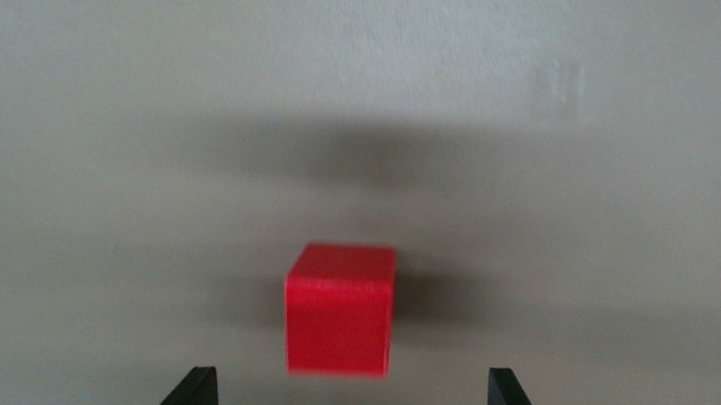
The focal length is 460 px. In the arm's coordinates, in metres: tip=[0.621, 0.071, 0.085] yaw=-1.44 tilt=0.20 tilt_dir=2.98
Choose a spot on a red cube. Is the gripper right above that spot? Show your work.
Red cube: pixel (339, 310)
Spot straight below the gripper: (366, 312)
Gap right in the image ≈ -0.012 m
Gap up in the image ≈ 0.001 m
Image right, in the arm's axes = (cos(yaw), sin(yaw)) = (cos(-1.44), sin(-1.44)) = (0.130, -0.991)
Image up, in the arm's axes = (-sin(yaw), cos(yaw)) = (0.991, 0.130)
Move = gap right · image right + gap up · image up = -0.012 · (0.130, -0.991) + 0.001 · (0.991, 0.130) = (-0.001, 0.012) m
Target = tip + move = (0.621, 0.071) + (-0.001, 0.012) = (0.620, 0.083) m
Length of the move = √((-0.001)² + 0.012²) = 0.012 m
Lined up (within 0.02 m)? 0.012 < 0.02, so yes
